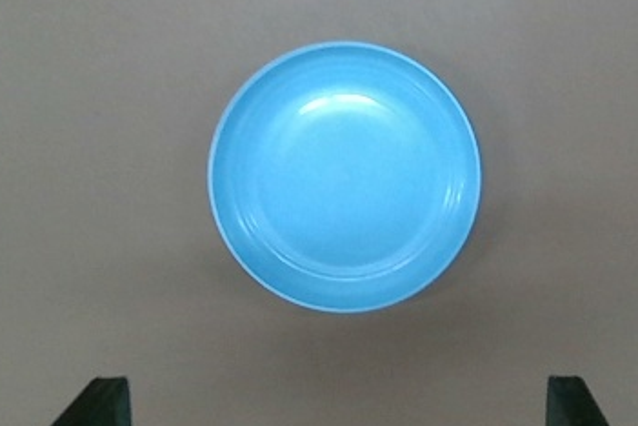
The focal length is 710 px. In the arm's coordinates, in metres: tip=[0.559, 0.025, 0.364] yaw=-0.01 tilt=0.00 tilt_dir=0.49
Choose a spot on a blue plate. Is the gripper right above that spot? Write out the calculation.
Blue plate: pixel (346, 161)
Where the gripper would land: (370, 165)
Error right in the image ≈ -0.018 m
Error up in the image ≈ 0.004 m
Image right, in the arm's axes = (cos(yaw), sin(yaw)) = (cos(-0.01), sin(-0.01)) = (1.000, -0.010)
Image up, in the arm's axes = (-sin(yaw), cos(yaw)) = (0.010, 1.000)
Move = error right · image right + error up · image up = -0.018 · (1.000, -0.010) + 0.004 · (0.010, 1.000) = (-0.018, 0.004) m
Target = tip + move = (0.559, 0.025) + (-0.018, 0.004) = (0.541, 0.029) m
Length of the move = √((-0.018)² + 0.004²) = 0.018 m
Lined up (within 0.02 m)? 0.018 < 0.02, so yes
